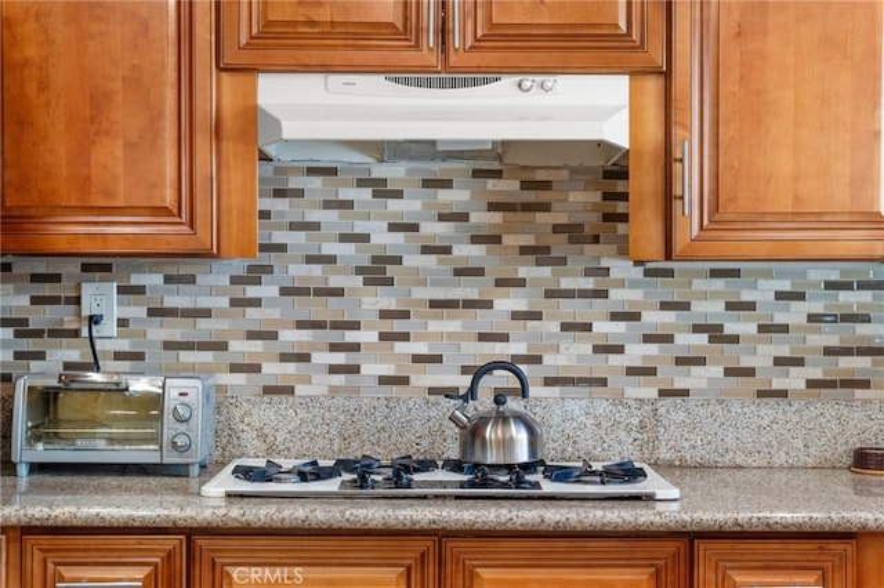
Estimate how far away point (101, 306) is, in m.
2.320
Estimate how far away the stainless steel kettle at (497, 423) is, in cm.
200.4
